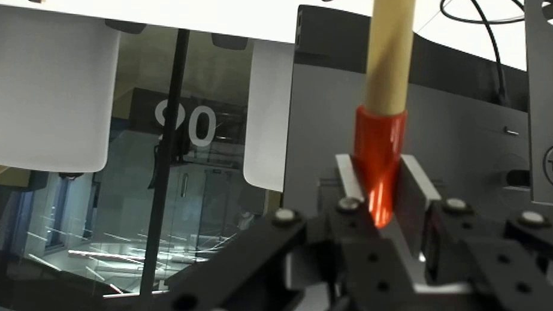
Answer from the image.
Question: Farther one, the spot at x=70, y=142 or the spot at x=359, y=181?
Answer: the spot at x=70, y=142

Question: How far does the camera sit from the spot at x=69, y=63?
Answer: approximately 1.39 meters

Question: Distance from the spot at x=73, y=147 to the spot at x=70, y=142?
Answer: approximately 0.02 meters

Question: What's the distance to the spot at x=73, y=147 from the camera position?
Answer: approximately 1.41 meters

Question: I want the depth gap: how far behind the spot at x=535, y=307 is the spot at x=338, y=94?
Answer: approximately 0.43 meters

